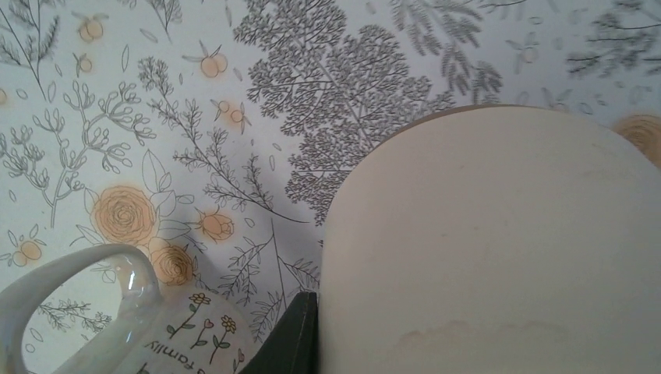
the cream-white mug at 173,331 depth	6.4 inches
farther target (the surface at 103,114, the surface at 569,224)	the surface at 103,114
camera range to the surface at 151,154	7.7 inches
the surface at 418,106 depth (from camera)	7.4 inches
camera range to the surface at 616,171	2.6 inches
farther from viewpoint the surface at 147,310 vs the surface at 501,151	the surface at 147,310
